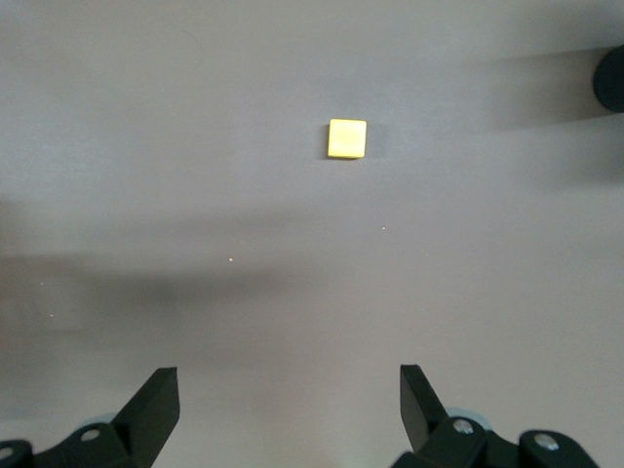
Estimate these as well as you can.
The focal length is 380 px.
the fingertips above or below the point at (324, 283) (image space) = below
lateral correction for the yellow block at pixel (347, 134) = right
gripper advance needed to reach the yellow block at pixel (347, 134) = 0.374 meters
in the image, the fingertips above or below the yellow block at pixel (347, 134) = below
